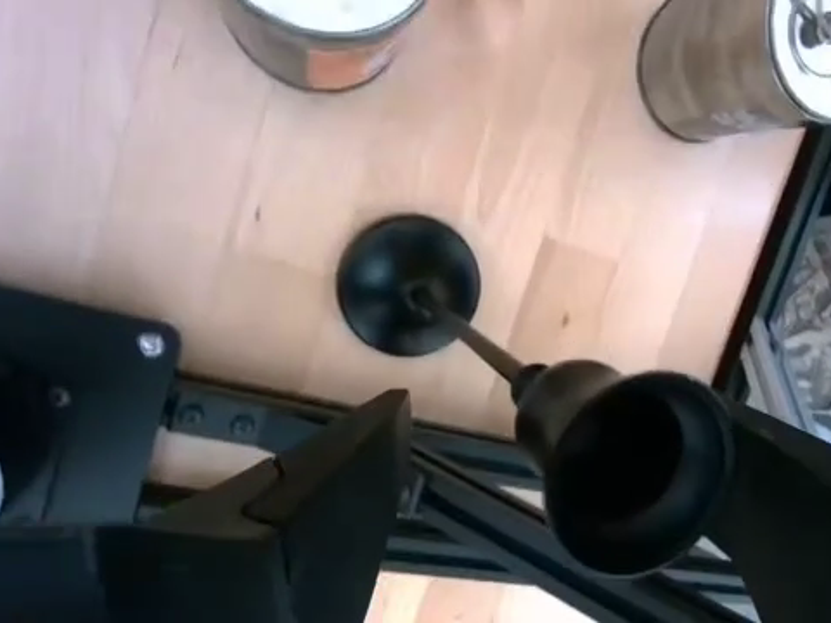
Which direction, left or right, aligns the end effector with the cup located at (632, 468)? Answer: right
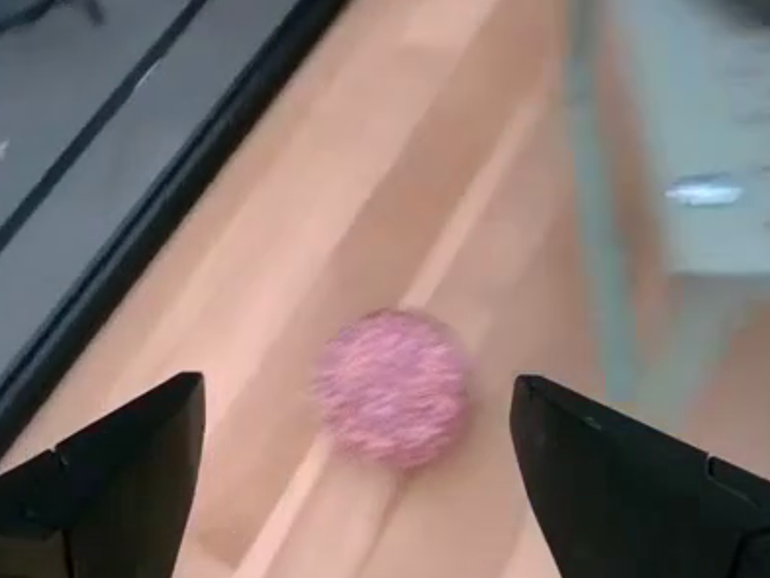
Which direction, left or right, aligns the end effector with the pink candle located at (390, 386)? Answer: right
